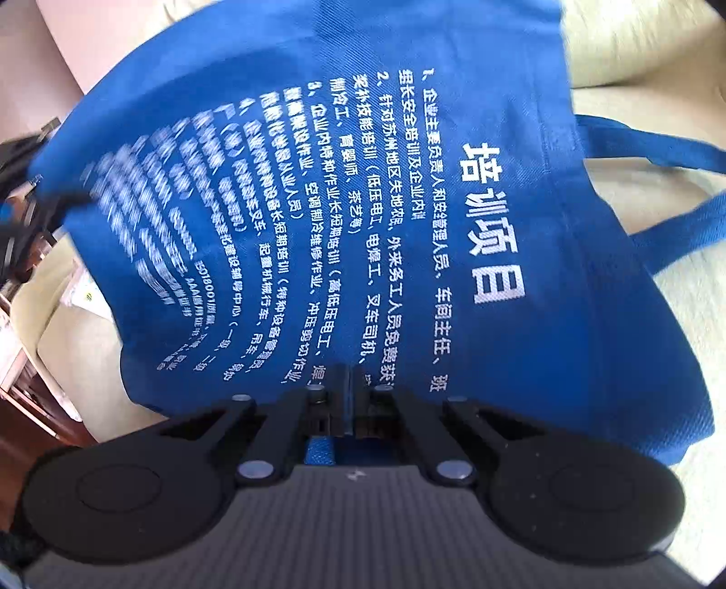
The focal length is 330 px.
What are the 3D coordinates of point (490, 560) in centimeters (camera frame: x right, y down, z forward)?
(1.9, 3.8, 3.6)

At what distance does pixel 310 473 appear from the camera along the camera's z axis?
57mm

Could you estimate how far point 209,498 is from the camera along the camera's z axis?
4.8cm

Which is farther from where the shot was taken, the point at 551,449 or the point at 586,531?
the point at 551,449

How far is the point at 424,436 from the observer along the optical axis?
0.07 meters

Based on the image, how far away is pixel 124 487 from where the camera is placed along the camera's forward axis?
45 mm

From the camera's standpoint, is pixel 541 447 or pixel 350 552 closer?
pixel 350 552

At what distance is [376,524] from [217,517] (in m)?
0.03

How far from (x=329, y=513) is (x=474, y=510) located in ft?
0.08

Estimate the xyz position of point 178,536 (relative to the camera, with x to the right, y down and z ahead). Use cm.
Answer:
(-2.8, 3.7, 3.8)

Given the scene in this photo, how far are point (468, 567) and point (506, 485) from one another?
2.1cm

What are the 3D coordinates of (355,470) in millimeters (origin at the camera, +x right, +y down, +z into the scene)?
(0, 32, 59)

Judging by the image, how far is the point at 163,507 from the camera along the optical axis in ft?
0.14

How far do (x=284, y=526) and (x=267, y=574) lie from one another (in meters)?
0.01

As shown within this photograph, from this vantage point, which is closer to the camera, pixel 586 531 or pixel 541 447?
pixel 586 531

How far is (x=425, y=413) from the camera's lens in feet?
0.27

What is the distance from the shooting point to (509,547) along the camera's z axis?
3.8 centimetres

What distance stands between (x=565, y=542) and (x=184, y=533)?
5.9cm

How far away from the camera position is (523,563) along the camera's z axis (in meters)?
0.03

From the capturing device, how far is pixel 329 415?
0.10m

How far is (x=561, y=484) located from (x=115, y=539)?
7.8cm
